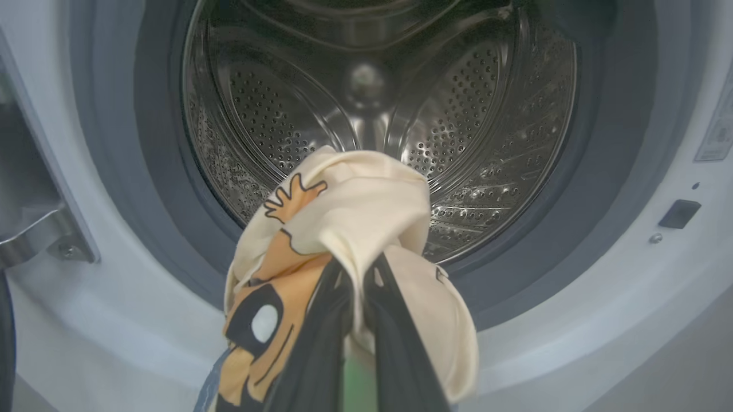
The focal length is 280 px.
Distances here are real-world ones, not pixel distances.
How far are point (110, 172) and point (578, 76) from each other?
0.266m

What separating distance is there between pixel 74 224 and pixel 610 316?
350 mm

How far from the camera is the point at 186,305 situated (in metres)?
0.196

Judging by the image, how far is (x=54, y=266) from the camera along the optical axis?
150mm

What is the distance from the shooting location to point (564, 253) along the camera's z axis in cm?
18.7

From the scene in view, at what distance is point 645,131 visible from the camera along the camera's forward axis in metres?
0.143

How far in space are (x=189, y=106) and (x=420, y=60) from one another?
0.990ft

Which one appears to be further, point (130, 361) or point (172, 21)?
point (130, 361)

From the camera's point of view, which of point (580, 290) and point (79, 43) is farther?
point (580, 290)

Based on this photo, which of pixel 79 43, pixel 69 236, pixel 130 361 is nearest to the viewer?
pixel 79 43

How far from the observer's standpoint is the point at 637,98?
0.464ft

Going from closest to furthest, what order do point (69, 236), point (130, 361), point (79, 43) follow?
1. point (79, 43)
2. point (69, 236)
3. point (130, 361)

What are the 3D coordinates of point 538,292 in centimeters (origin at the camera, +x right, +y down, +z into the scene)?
(12.3, 6.9, 20.0)

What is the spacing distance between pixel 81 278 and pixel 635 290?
0.369m

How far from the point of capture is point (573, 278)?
194 millimetres

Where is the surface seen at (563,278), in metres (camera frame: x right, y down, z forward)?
(0.137, 0.057, 0.194)

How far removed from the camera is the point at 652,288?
195 millimetres

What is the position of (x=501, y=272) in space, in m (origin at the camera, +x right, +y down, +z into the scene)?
(0.104, 0.058, 0.217)

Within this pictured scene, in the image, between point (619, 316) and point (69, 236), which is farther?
point (619, 316)

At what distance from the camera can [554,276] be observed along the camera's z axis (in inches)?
7.61

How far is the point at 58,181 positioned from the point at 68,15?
0.074 m

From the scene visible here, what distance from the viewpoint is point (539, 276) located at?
195 millimetres

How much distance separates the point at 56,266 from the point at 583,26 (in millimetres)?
325
